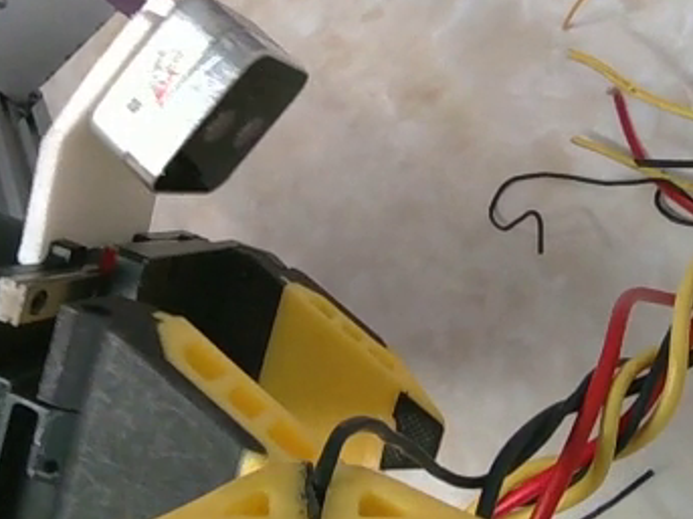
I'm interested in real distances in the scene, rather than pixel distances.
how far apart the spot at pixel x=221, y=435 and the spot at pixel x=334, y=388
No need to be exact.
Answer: About 10 cm.
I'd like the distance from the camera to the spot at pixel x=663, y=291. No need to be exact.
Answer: The depth is 27 cm.
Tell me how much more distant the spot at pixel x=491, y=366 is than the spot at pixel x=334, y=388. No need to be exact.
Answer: 7 cm farther.
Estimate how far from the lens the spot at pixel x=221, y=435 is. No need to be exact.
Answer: 14 cm, roughly.
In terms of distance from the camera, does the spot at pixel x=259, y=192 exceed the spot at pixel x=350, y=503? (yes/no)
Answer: yes
